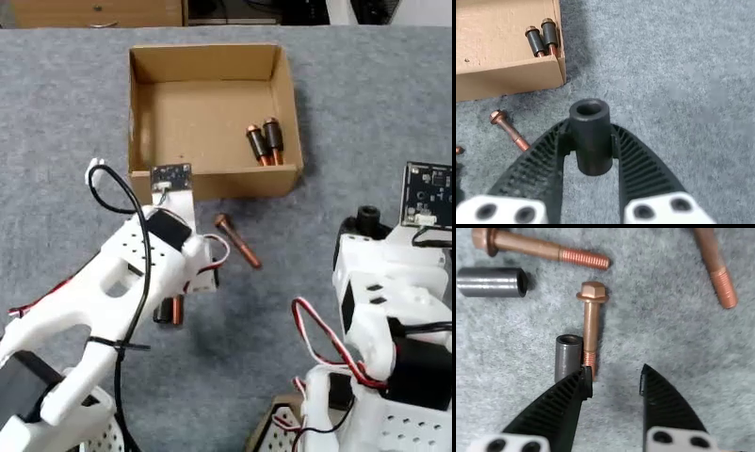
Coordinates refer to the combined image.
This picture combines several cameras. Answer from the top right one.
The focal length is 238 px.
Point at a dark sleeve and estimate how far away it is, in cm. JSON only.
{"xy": [590, 150], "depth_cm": 12.3}
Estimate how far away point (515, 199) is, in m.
0.080
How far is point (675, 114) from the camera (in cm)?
29.5
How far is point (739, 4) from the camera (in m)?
0.365
